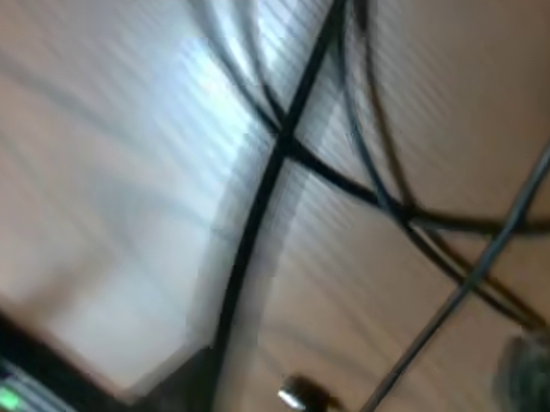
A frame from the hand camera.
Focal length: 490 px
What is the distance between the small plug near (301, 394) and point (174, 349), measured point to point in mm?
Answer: 83 millimeters
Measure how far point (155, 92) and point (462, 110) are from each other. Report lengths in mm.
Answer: 126 millimeters
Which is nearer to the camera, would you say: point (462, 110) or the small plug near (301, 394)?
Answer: Point (462, 110)
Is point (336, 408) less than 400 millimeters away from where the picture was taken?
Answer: Yep
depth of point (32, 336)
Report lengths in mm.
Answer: 363 millimeters
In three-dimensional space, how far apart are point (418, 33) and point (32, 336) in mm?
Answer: 331 millimeters
